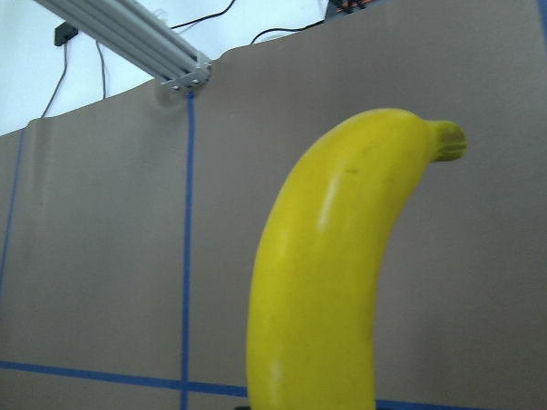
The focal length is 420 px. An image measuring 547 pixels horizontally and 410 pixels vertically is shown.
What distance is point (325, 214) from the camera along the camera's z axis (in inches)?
4.02

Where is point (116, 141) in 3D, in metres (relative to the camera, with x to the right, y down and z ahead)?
(-0.229, -0.094, 0.613)

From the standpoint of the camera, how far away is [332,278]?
0.321ft

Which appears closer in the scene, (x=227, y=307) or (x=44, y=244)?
(x=227, y=307)

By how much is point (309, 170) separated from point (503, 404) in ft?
1.004

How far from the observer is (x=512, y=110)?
0.357 meters

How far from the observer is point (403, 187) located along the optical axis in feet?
0.371

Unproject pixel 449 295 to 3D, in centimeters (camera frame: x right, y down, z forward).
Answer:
(14.8, 7.6, 35.0)

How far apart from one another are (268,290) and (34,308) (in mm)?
642

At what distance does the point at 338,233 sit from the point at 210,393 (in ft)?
1.318

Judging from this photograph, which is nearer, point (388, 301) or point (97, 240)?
point (388, 301)

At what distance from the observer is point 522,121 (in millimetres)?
351

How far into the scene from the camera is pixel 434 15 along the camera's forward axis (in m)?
0.411

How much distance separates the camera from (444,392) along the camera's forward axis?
33.6 centimetres

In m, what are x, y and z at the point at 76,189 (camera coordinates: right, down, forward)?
(-0.298, -0.024, 0.636)

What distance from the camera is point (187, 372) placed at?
46.4 centimetres

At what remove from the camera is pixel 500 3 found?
0.382 metres

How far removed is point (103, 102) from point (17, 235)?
0.865 ft

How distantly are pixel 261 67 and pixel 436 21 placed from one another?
0.658 feet

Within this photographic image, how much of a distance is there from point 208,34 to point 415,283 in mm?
556

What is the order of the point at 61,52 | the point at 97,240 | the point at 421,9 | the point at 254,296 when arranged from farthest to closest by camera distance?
1. the point at 61,52
2. the point at 97,240
3. the point at 421,9
4. the point at 254,296

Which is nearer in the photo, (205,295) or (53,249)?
(205,295)

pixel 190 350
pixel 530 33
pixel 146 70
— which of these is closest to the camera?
pixel 530 33
